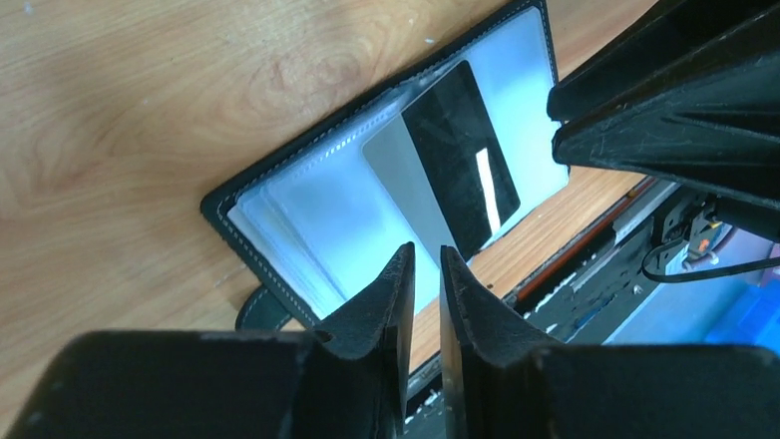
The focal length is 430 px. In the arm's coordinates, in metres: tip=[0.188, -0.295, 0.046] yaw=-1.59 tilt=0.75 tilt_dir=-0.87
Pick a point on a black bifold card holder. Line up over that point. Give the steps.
Black bifold card holder: at (424, 167)
Where the gripper would land: (386, 224)
Error right in the picture: about 0.017 m
Error up in the picture: about 0.021 m
Picture right, in the arm's axes = (cos(yaw), sin(yaw)) = (cos(-1.59), sin(-1.59)) = (-0.019, -1.000)
Picture up, in the arm's axes = (-sin(yaw), cos(yaw)) = (1.000, -0.019)
Move = error right * picture right + error up * picture up = 0.017 * (-0.019, -1.000) + 0.021 * (1.000, -0.019) = (0.021, -0.017) m
New position = tip + move = (0.188, -0.295) + (0.021, -0.017) = (0.209, -0.312) m
Length of the move = sqrt(0.021^2 + (-0.017)^2) = 0.027 m
Lined up already (within 0.02 m)? 0.027 >= 0.02, so no
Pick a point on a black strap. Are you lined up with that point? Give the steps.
Black strap: at (262, 314)
Where the gripper would land: (386, 224)
Error right in the picture: about -0.048 m
Error up in the picture: about -0.028 m
Picture right, in the arm's axes = (cos(yaw), sin(yaw)) = (cos(-1.59), sin(-1.59)) = (-0.019, -1.000)
Picture up, in the arm's axes = (-sin(yaw), cos(yaw)) = (1.000, -0.019)
Move = error right * picture right + error up * picture up = -0.048 * (-0.019, -1.000) + (-0.028) * (1.000, -0.019) = (-0.027, 0.049) m
New position = tip + move = (0.188, -0.295) + (-0.027, 0.049) = (0.161, -0.246) m
Length of the move = sqrt((-0.027)^2 + 0.049^2) = 0.056 m
Lined up (within 0.02 m)? 0.056 >= 0.02, so no
